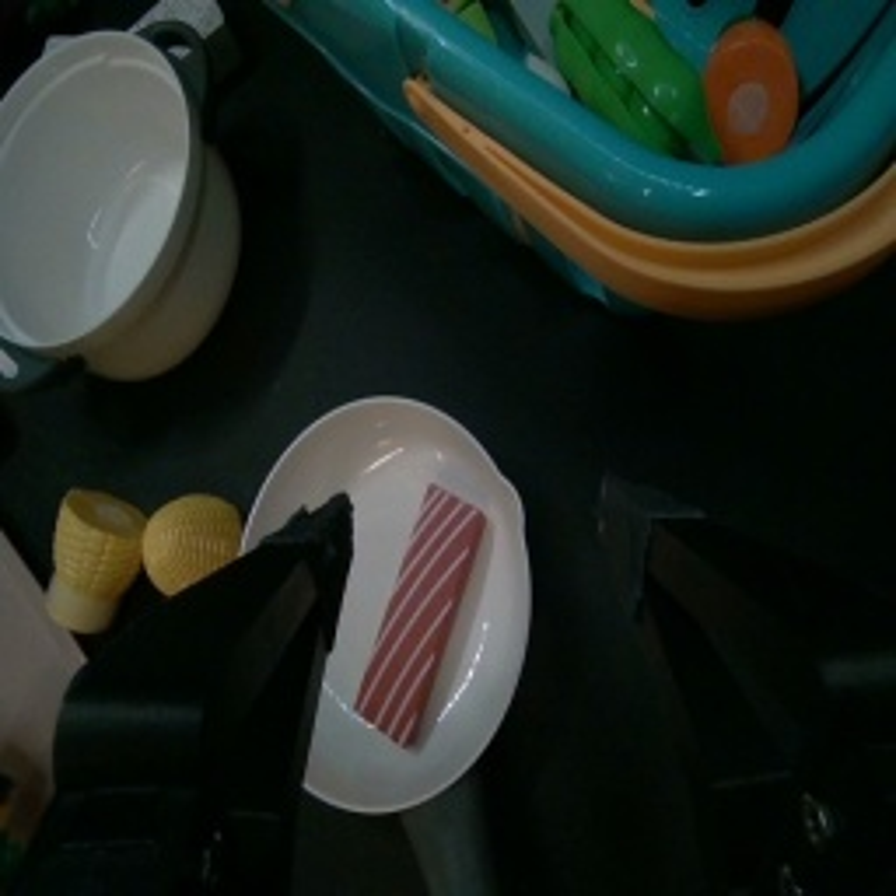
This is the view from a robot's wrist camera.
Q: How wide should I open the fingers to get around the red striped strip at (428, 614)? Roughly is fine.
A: 2 cm
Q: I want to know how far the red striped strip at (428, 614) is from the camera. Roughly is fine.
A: 19 cm
